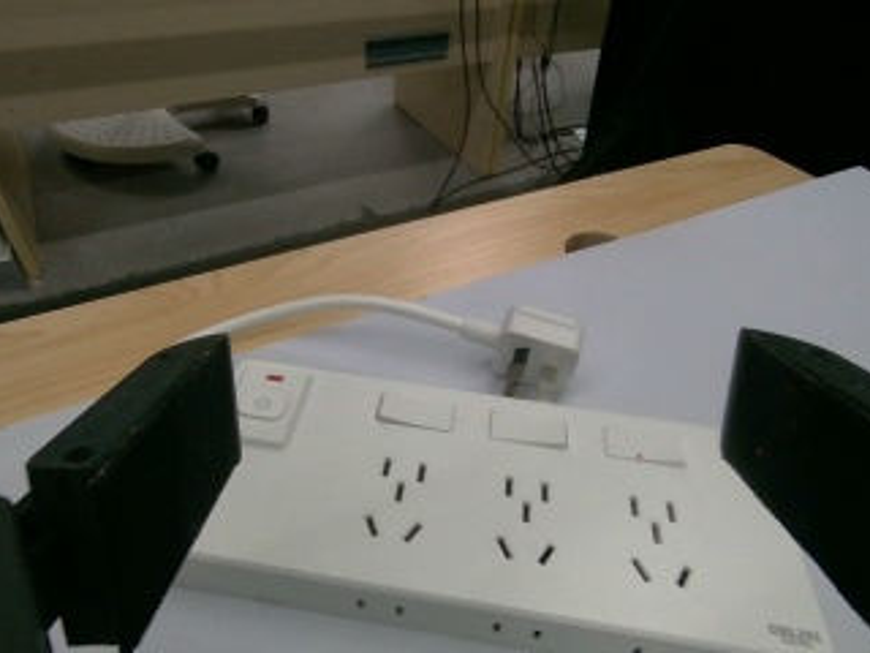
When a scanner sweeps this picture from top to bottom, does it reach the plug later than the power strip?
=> no
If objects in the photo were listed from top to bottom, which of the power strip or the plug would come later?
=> the power strip
